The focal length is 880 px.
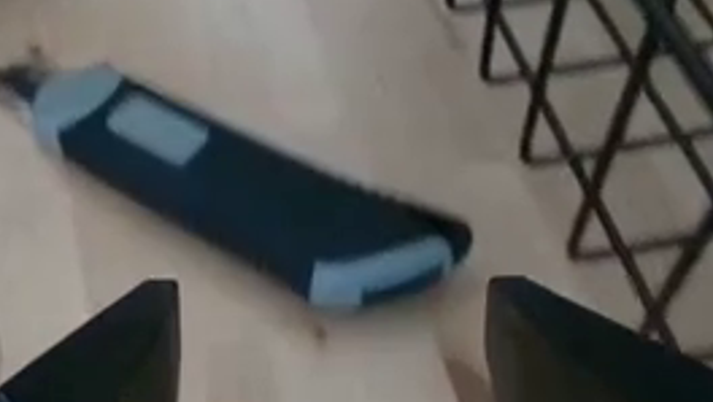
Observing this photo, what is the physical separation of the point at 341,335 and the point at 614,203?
0.310 ft

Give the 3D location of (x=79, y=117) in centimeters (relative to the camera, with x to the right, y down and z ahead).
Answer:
(-7.9, -2.4, 24.1)

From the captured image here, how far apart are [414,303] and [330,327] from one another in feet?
0.079

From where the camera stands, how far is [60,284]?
0.747 ft

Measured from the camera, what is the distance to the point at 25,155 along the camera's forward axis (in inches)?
9.85

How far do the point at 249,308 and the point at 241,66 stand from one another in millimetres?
89

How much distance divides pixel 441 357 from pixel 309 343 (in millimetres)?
34

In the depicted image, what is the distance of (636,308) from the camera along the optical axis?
249 mm

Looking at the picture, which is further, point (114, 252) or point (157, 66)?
point (157, 66)

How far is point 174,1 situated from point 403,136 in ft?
0.310

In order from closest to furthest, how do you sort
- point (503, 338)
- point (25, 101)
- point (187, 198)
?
point (503, 338)
point (187, 198)
point (25, 101)

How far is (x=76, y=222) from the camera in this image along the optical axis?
0.239 metres

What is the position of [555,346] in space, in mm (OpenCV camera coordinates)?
(19, 14, 90)

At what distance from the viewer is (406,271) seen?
22.2 centimetres

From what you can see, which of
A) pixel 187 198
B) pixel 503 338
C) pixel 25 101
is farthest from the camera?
pixel 25 101

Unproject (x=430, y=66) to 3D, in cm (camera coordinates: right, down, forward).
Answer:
(2.4, -4.5, 29.3)

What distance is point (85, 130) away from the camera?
0.784ft

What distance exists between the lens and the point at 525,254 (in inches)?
10.01

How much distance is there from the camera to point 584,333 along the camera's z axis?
0.306 ft

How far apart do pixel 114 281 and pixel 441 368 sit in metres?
0.089

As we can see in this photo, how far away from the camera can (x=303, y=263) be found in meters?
0.220

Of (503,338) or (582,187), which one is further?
(582,187)

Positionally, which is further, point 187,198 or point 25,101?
point 25,101
